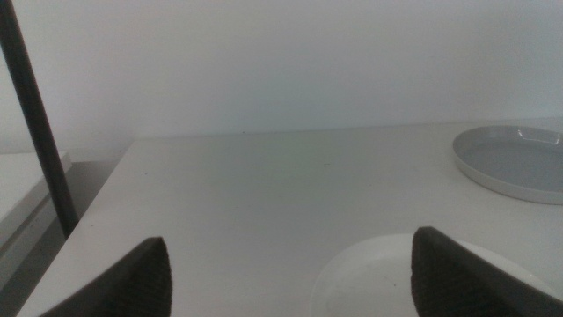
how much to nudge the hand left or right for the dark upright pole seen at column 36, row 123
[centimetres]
24.3 centimetres to the left
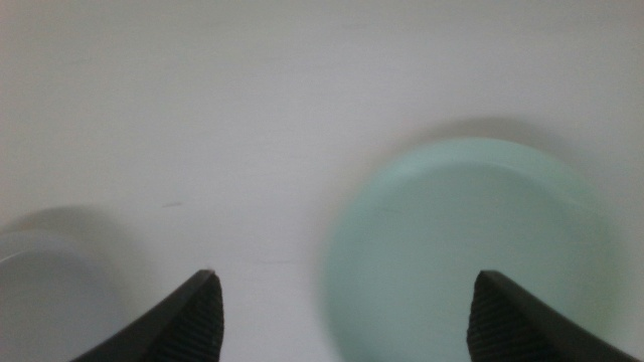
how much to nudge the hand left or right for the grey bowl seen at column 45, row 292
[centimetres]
21.5 centimetres to the left
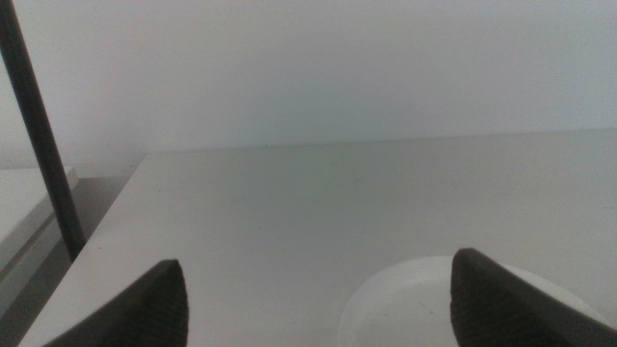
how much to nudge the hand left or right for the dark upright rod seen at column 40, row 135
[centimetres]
24.4 centimetres to the left
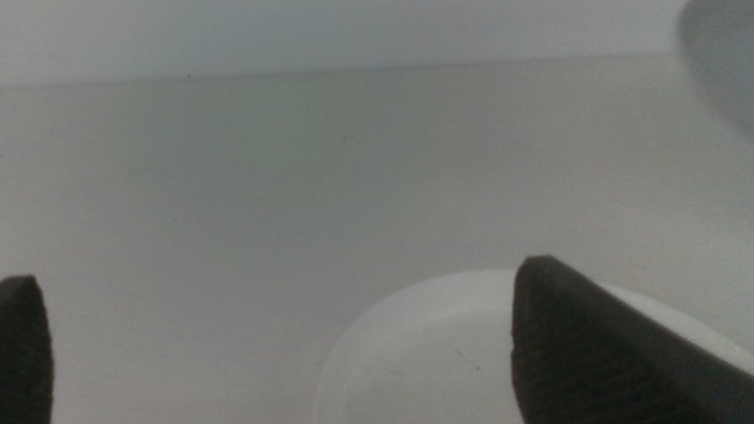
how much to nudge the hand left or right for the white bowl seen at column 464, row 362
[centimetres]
8.4 centimetres to the right
